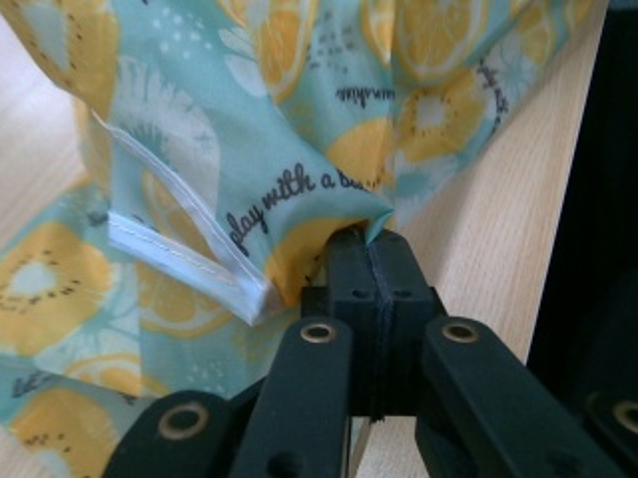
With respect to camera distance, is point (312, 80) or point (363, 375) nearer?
point (363, 375)

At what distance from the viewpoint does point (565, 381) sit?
190 mm

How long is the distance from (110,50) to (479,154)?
13.9 centimetres

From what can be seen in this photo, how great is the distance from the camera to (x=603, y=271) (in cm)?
22.4

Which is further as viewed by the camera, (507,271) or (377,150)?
(507,271)

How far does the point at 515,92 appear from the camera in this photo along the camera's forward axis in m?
0.179

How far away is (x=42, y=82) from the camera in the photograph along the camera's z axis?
294 mm

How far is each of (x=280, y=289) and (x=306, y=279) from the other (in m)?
0.010

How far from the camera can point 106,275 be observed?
0.614 ft

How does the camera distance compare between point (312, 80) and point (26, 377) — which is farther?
point (26, 377)

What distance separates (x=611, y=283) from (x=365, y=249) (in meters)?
0.175

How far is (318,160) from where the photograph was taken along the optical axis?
9.5 centimetres

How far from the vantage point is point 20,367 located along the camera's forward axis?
171 millimetres

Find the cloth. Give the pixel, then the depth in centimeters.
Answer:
(294,150), 9.4 centimeters

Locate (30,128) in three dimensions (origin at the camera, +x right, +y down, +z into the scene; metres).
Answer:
(-0.180, -0.069, 0.268)

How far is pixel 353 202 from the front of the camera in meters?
0.101

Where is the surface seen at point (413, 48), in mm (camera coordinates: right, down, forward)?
(32, -65, 148)

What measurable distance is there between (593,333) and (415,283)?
0.530 feet
